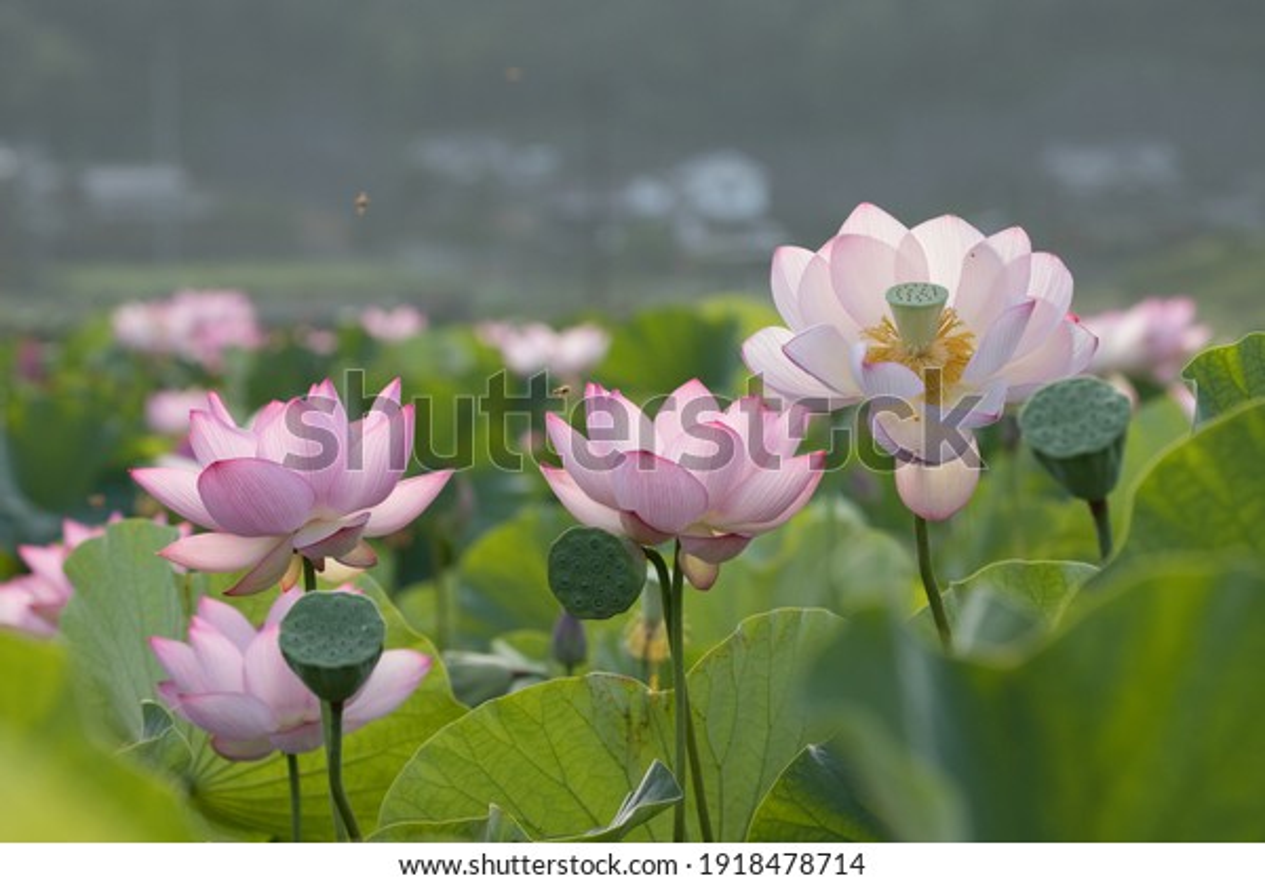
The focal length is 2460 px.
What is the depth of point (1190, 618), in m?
1.199
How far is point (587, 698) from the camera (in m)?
1.740
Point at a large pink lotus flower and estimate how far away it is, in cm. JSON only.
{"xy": [920, 340], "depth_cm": 168.8}
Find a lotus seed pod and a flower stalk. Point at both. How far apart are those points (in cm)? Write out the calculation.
Lotus seed pod: pixel (1078, 435), depth ≈ 159.3 cm
Flower stalk: pixel (682, 696), depth ≈ 163.6 cm
Difference across the image ≈ 31.0 cm
Depth difference = 163.6 − 159.3 = 4.3 cm
Straight-line distance = √(difference across the image² + depth difference²) = √(31.0² + 4.3²) = 31.3 cm
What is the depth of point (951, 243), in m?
1.716
